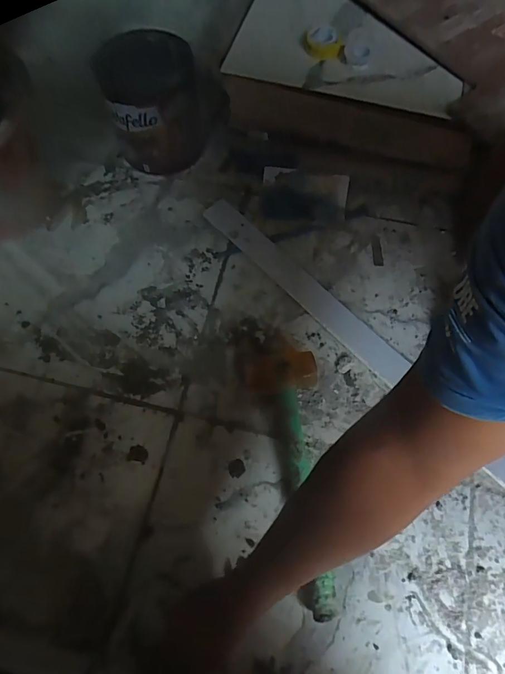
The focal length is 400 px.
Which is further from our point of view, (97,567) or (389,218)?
(389,218)

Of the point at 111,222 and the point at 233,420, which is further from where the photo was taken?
the point at 111,222

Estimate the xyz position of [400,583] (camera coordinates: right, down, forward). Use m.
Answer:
(0.178, 0.297, 0.481)

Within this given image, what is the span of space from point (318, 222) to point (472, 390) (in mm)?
518

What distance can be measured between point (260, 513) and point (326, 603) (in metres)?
0.121

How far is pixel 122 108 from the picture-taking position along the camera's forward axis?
630 mm

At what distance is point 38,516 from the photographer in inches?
20.01

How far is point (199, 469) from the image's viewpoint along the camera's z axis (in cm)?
53.3

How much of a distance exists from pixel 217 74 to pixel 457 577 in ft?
2.532

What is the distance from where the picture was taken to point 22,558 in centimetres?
48.7

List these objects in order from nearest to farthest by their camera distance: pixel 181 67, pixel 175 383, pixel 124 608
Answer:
pixel 124 608
pixel 175 383
pixel 181 67

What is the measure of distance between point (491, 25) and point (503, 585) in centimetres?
81.5

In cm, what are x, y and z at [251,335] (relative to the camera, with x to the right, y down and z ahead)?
(-0.2, -0.3, 60.4)

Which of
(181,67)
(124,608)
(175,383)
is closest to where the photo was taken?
(124,608)

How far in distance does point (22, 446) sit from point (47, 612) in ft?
0.672

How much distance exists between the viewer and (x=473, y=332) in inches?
8.98

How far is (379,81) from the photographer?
599 mm

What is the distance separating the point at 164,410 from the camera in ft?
1.843

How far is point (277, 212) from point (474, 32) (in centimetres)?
40.7

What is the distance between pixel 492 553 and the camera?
493mm

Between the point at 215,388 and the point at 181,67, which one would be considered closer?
the point at 215,388

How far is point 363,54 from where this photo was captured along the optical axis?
2.022ft

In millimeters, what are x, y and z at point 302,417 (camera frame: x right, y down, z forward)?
(70, 112, 556)
